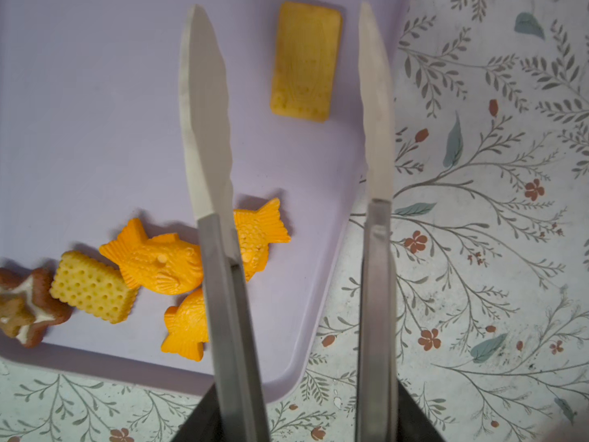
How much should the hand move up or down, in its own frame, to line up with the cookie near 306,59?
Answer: Up: 10.0 centimeters.
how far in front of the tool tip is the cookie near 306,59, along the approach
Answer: 12.1 centimeters.
